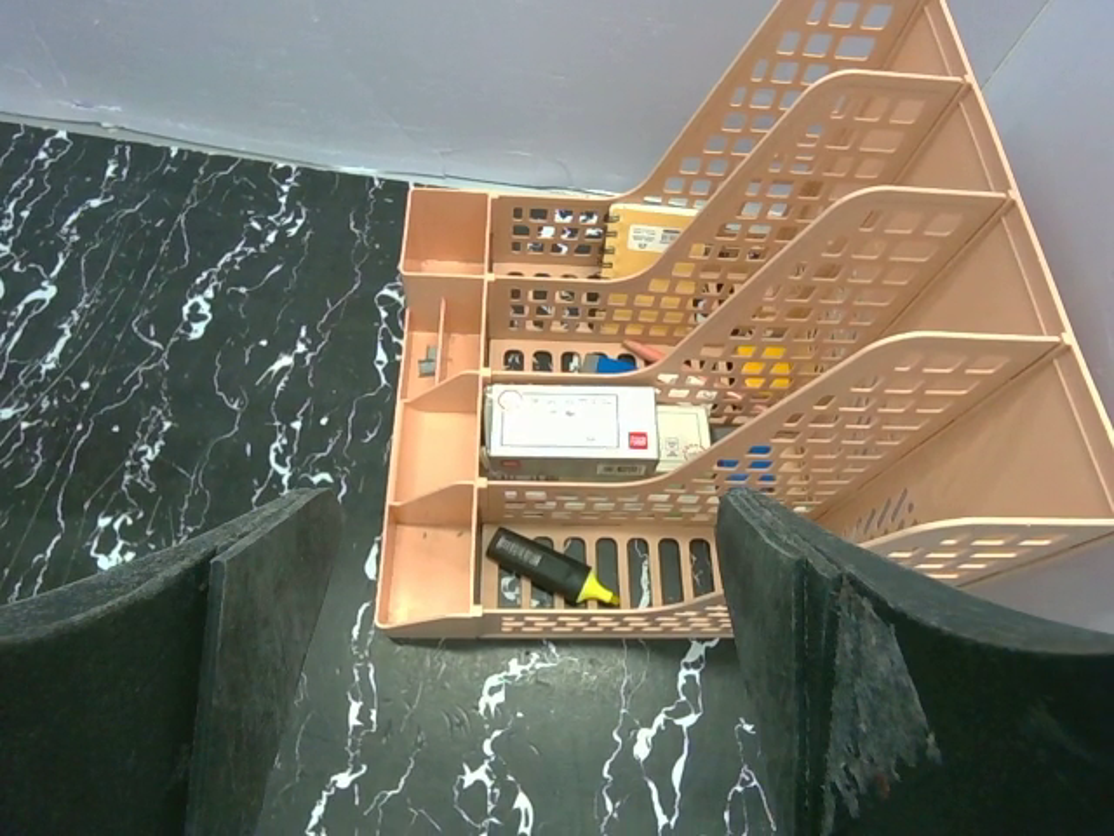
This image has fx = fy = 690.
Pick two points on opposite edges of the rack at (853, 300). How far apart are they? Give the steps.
Real span ≈ 41.6 cm
Opposite edges: (400, 392), (1040, 257)
Span in pixels = √((1040 - 400)² + (392 - 257)²) = 654 px
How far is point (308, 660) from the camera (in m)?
0.461
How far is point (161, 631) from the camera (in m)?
0.083
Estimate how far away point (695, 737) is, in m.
0.463
